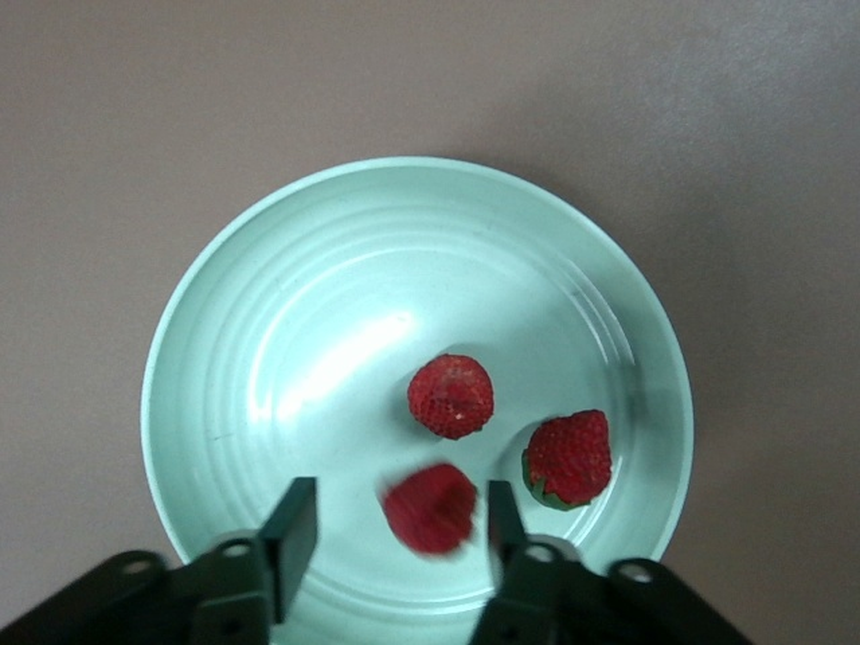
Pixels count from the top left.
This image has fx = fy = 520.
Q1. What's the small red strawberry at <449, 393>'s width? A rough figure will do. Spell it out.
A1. three centimetres

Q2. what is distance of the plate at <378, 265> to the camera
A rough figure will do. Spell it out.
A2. twenty centimetres

